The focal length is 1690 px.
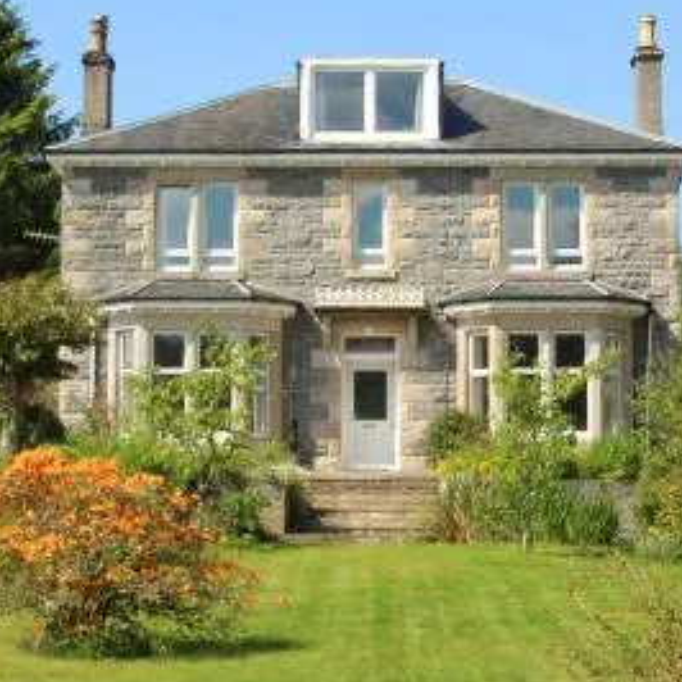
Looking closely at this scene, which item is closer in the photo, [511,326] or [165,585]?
[165,585]

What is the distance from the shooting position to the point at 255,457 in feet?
83.3

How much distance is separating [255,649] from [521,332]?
674 inches

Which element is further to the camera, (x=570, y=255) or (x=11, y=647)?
(x=570, y=255)

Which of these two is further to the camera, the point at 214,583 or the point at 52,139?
the point at 52,139

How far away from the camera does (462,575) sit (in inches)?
809

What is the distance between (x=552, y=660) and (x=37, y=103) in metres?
36.2

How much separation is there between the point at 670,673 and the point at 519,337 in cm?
2342

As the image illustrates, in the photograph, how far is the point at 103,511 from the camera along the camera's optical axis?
14.9 m

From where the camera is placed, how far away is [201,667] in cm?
1426

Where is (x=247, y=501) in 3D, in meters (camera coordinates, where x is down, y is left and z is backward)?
(2.39, 1.39, -25.15)

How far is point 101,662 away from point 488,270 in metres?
19.2

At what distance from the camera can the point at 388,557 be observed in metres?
22.8

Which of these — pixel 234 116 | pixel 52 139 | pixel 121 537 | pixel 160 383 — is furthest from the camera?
pixel 52 139

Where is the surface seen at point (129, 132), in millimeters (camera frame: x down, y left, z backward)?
(-4149, 4200, -33583)

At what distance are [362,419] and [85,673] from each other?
18.8m

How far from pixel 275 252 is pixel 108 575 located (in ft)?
61.0

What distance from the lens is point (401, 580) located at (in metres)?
20.2

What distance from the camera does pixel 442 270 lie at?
108ft

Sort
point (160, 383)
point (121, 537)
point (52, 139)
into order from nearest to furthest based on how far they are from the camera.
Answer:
point (121, 537) → point (160, 383) → point (52, 139)

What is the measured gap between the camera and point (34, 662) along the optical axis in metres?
14.6

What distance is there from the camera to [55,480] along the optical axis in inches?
600

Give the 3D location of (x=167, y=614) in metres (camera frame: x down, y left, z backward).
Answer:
(2.50, 1.58, -15.45)
